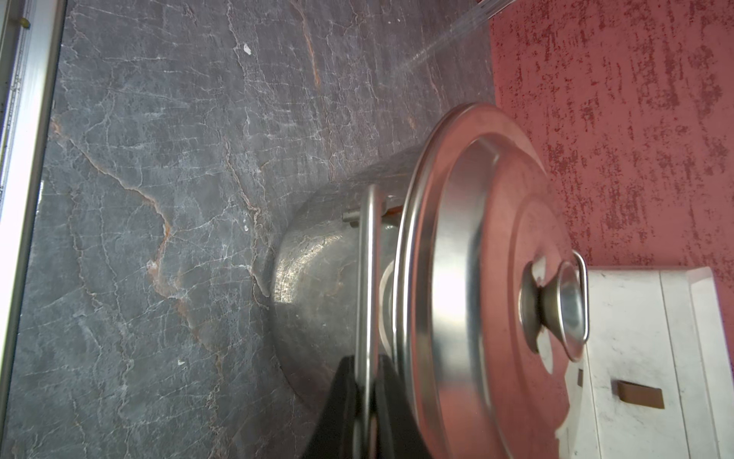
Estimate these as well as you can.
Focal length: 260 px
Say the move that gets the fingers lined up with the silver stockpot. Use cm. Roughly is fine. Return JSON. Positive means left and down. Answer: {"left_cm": -5, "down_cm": -2}
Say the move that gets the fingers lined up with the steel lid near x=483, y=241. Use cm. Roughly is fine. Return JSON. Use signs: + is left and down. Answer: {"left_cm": -5, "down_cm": -3}
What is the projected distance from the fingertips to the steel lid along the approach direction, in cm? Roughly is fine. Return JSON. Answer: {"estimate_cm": 4}
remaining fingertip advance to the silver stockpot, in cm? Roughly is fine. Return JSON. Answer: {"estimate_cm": 3}
